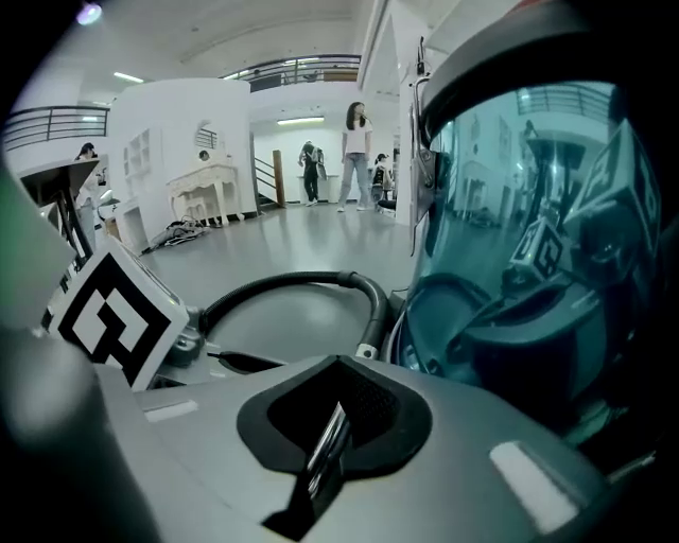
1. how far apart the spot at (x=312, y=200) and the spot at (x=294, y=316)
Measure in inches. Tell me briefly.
Somewhere around 148.4 inches.
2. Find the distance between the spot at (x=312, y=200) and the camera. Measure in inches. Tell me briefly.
Roughly 141.8 inches from the viewpoint.
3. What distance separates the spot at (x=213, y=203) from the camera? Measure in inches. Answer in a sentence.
I'd say 69.1 inches.
